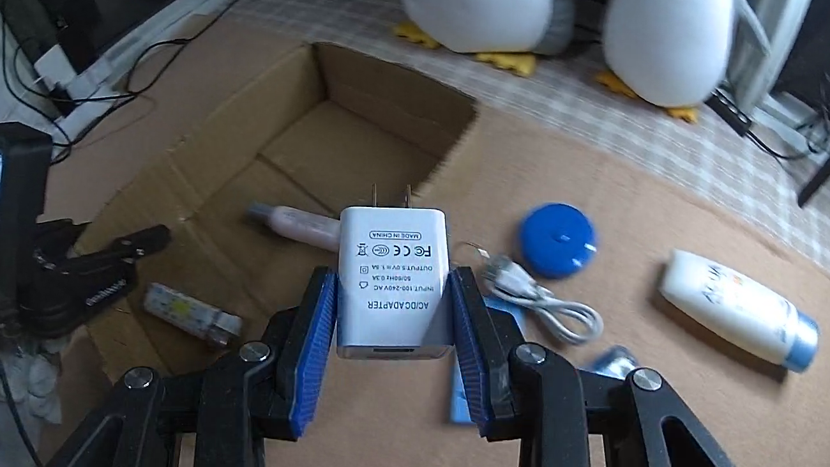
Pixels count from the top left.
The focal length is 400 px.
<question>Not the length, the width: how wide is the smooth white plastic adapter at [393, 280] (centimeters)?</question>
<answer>3.2 cm</answer>
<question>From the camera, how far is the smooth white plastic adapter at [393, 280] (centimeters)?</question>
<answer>11.4 cm</answer>
